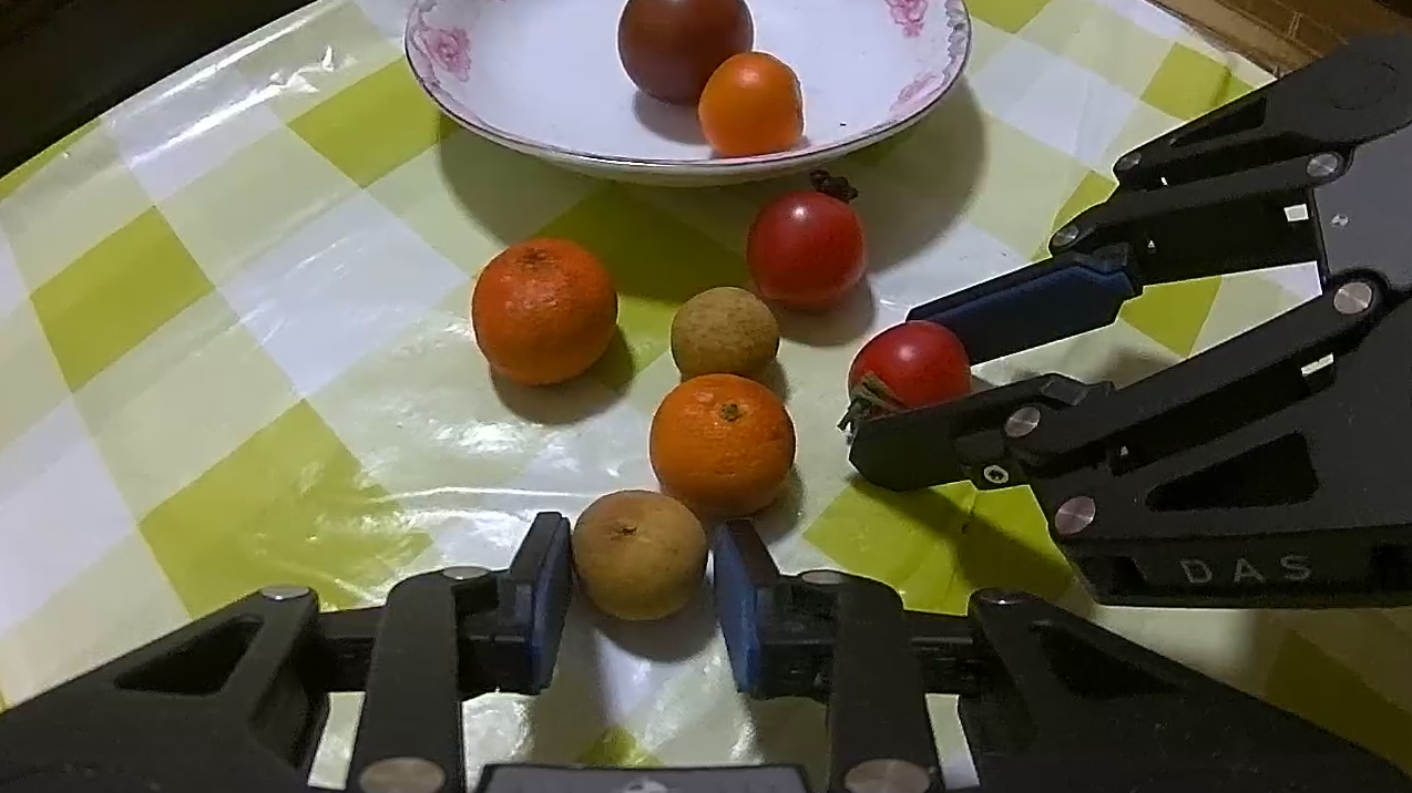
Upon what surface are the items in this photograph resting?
A table with a checkered tablecloth.
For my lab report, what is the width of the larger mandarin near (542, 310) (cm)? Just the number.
3.4
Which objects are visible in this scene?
The view includes two grippers, a floral-rimmed dish, small tomatoes, orange citrus fruits, and round tan-brown fruits.
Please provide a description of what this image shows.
Two black robotic grippers are handling small round produce on a table covered with a green and white checkered cloth, near a floral-patterned dish that holds two more pieces.
